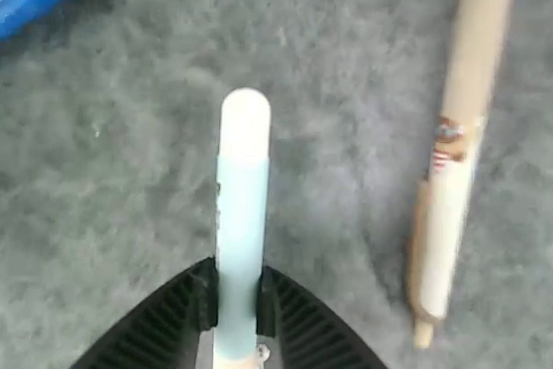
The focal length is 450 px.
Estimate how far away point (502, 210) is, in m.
0.136
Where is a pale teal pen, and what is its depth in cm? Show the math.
Location: (244, 141)
Edge pixels: (216, 265), (262, 266)
Span in pixels = √((262 - 216)² + (266 - 265)²) = 46 px
Actual span ≈ 1.2 cm
Distance = focal length · actual span / span in pixels = 450 · 1.2 / 46 = 11.7 cm
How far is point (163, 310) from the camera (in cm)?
10.6
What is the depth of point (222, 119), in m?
0.111
